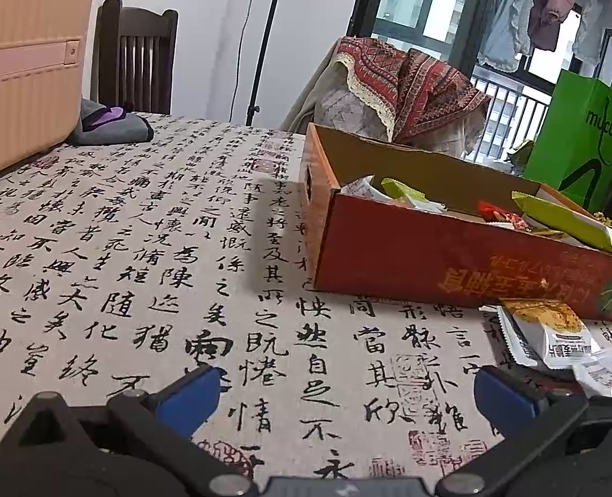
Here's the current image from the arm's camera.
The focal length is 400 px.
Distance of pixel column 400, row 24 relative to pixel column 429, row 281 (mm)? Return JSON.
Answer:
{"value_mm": 2139}
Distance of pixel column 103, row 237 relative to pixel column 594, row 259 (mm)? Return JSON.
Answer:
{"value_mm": 382}
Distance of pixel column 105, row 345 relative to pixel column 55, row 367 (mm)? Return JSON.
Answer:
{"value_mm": 30}
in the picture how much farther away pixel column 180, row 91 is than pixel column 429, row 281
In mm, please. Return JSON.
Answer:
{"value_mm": 1109}
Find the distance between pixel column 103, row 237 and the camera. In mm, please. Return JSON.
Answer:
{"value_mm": 270}
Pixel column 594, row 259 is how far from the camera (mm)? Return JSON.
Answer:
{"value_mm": 261}
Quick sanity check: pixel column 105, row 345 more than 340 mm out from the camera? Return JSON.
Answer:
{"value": false}
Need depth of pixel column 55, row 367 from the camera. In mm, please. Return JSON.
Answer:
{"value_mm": 160}
